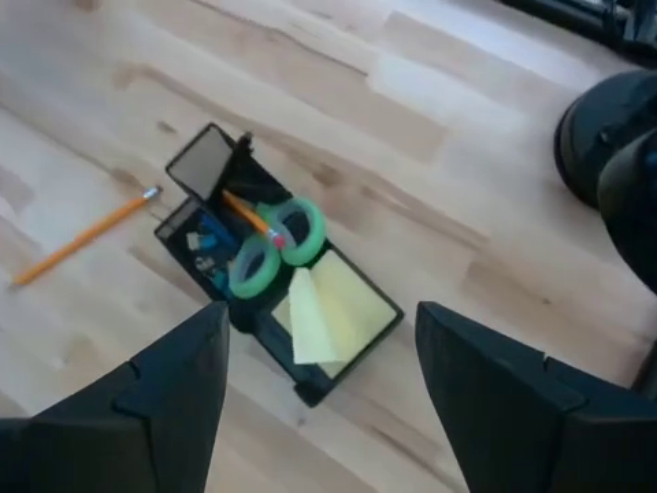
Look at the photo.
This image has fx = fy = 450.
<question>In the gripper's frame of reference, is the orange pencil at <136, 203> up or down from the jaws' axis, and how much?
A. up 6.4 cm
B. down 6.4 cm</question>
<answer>B</answer>
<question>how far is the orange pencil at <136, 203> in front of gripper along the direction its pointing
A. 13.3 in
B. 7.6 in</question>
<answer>A</answer>
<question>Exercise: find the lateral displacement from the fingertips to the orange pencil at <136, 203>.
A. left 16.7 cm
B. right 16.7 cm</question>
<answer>A</answer>
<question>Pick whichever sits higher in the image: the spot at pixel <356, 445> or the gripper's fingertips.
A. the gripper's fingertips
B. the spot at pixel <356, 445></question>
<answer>A</answer>
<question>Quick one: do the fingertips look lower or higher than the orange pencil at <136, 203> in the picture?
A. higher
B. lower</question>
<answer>B</answer>
